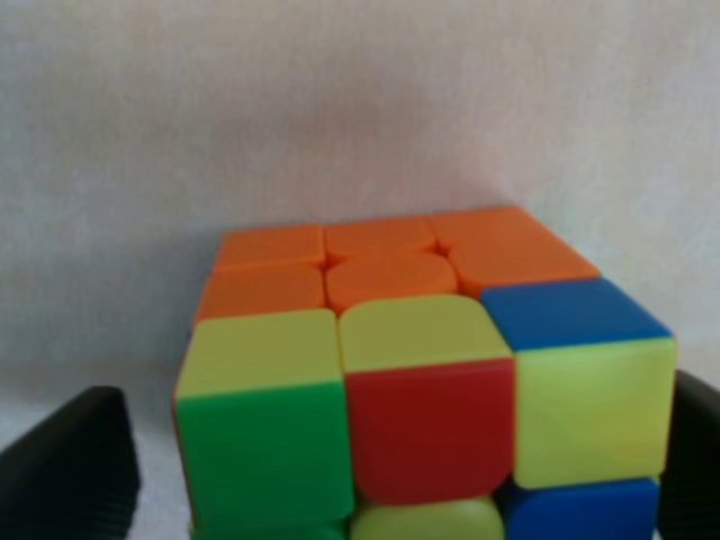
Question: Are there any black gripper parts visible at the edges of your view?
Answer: Yes, on both sides.

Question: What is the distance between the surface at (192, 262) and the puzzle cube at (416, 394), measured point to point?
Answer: From the surface at (192, 262) to the puzzle cube at (416, 394) it is 6 cm.

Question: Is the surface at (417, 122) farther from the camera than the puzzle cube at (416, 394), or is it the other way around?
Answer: Depth comparison of the surface at (417, 122) and the puzzle cube at (416, 394): the farther is the surface at (417, 122).

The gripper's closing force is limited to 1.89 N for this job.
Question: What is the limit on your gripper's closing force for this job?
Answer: My gripper's closing force is limited to 1.89 N.

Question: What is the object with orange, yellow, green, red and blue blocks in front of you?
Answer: It is a puzzle cube, like a Rubik's Cube.

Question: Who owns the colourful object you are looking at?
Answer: I can't tell who owns it from this photo.

